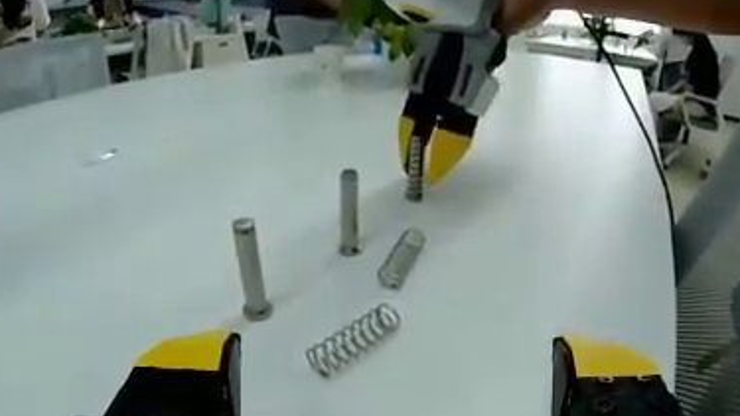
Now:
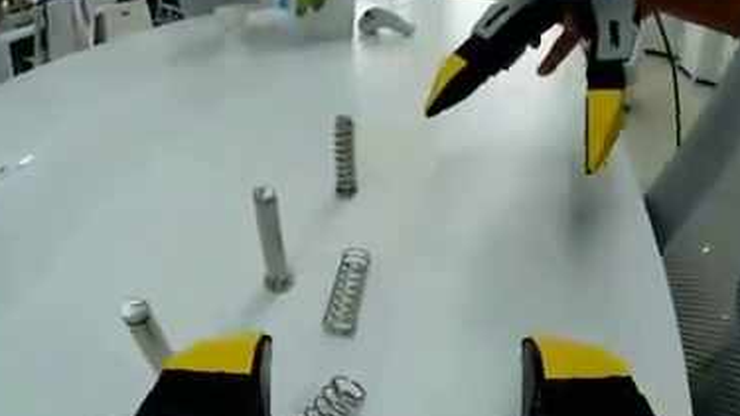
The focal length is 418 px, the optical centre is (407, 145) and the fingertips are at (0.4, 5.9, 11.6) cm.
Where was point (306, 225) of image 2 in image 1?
[376, 215]
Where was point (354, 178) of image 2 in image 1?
[421, 189]
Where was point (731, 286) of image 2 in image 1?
[735, 303]
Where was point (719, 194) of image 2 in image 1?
[737, 223]
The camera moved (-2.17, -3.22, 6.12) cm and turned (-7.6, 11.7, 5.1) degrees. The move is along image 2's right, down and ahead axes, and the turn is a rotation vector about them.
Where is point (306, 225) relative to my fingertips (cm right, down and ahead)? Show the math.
Match in image 1: (376, 215)
Lens distortion: small
With the camera's turn undone = (376, 215) rotated by (7.6, -11.7, -5.1) degrees = (293, 167)
Disparity in y = 167 − 225 = -58 px
Pixels from centre = 167 − 145 = 22 px
Depth = (focal length × move down − pixels from centre × move ahead) / disparity = (418 × (-3.22) − 22 × 6.12) / (-58) = (-1345.96 − 134.64) / (-58) = -1480.6 / (-58) = 25.5 cm
Right of the camera ≈ -6.3 cm
Down from the camera ≈ 5.1 cm
Offset = (right, down, depth) − fingertips = (-6.3, 5.1, 25.5) − (0.4, 5.9, 11.6) = (-6.7, -0.8, 13.9) cm
Between the fingers? no
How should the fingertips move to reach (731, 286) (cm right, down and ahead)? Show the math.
Match in image 1: (735, 303)
Lens distortion: large, but it has little effect on this depth
With the camera's turn undone = (735, 303) rotated by (7.6, -11.7, -5.1) degrees = (615, 206)
Disparity in x = 615 − 731 = -116 px
Pixels from centre = 615 − 407 = 208 px
Depth = (focal length × move right − pixels from centre × move ahead) / disparity = (418 × (-2.17) − 208 × 6.12) / (-116) = (-907.06 − 1272.96) / (-116) = -2180.02 / (-116) = 18.8 cm
Right of the camera ≈ 19.9 cm
Down from the camera ≈ 8.7 cm
Offset = (right, down, depth) − fingertips = (19.9, 8.7, 18.8) − (0.4, 5.9, 11.6) = (19.5, 2.8, 7.2) cm
Between the fingers? no
